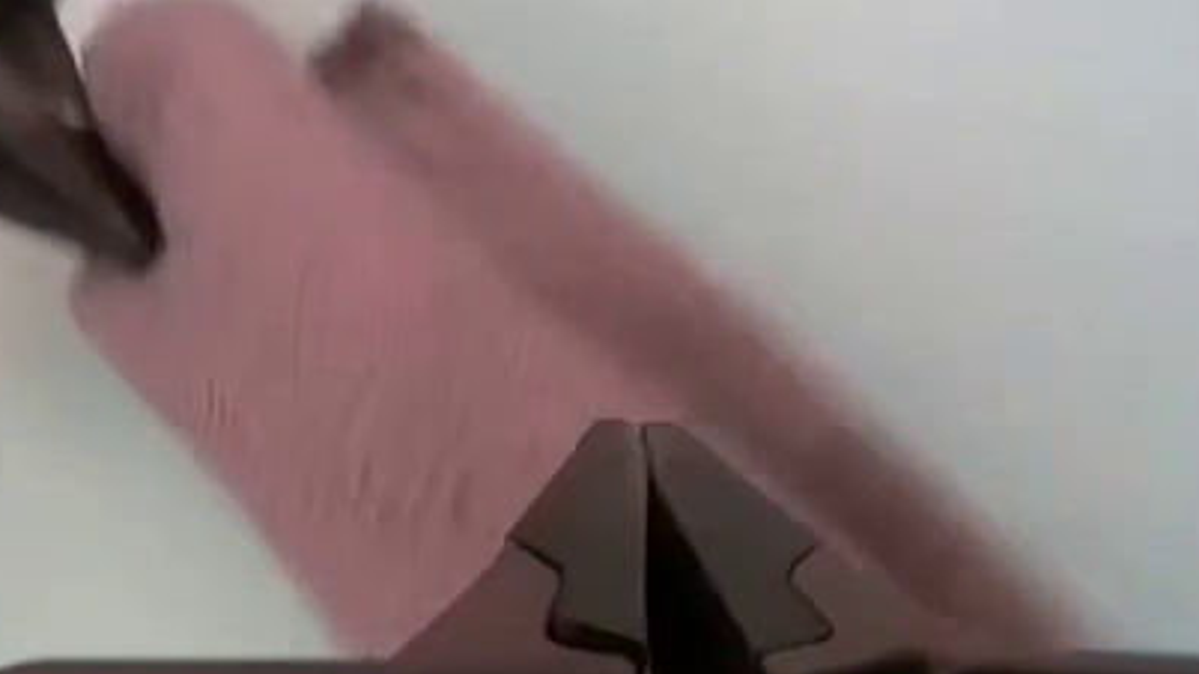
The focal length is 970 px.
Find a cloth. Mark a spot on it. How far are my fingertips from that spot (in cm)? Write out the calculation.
Where the fingertips would meet: pixel (624, 464), depth ≈ 10.9 cm
Cloth: pixel (413, 305), depth ≈ 23.2 cm
Forward = object depth − fingertip depth = 23.2 − 10.9 = 12.3 cm
Right of the fingertips ≈ -3.9 cm
Down from the fingertips ≈ -1.7 cm
Straight-line distance = √(forward² + right² + down²) = √(12.3² + (-3.9)² + (-1.7)²) = 13.0 cm
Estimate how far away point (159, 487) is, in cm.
26.3
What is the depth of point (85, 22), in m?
0.362
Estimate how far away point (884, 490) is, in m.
0.184
